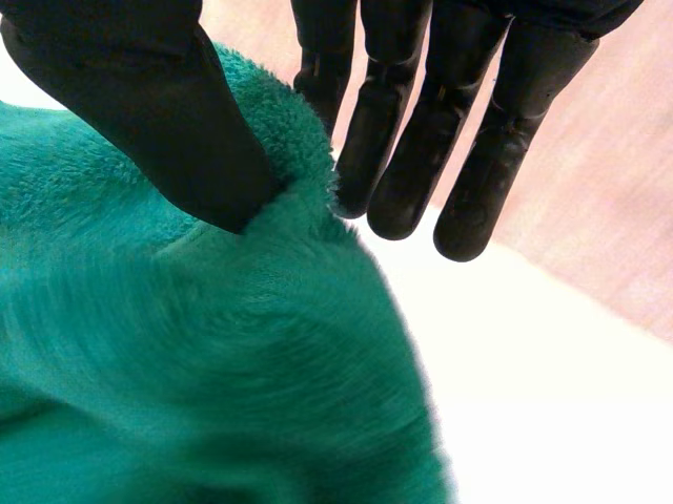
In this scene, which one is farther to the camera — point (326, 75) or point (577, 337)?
point (577, 337)

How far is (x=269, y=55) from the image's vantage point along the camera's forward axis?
0.727 m

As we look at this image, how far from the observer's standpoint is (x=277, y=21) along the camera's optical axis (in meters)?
0.703

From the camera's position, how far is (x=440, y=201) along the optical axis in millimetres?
635

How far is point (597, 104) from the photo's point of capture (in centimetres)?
50.6

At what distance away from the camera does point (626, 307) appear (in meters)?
0.547

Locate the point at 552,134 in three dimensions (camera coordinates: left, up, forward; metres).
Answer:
(-0.288, 0.149, 0.539)

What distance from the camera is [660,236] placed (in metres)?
0.508

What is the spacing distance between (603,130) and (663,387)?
320 mm

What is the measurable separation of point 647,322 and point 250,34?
765mm

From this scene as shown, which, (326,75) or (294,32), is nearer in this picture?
(326,75)

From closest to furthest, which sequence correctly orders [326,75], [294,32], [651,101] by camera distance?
[326,75] < [651,101] < [294,32]

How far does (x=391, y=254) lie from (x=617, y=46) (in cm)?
36.0

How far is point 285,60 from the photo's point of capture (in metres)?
0.713

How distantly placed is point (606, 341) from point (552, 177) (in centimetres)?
22.6

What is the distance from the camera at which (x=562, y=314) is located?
1.817ft

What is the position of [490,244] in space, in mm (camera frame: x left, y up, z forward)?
(-235, 7, 617)
